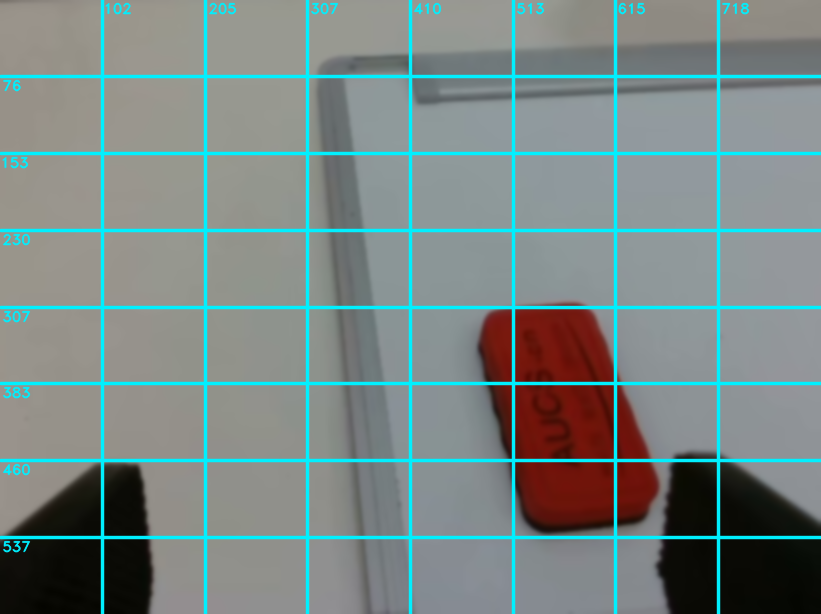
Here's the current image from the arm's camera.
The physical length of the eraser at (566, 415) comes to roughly 113 mm.
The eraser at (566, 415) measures 59 mm across.
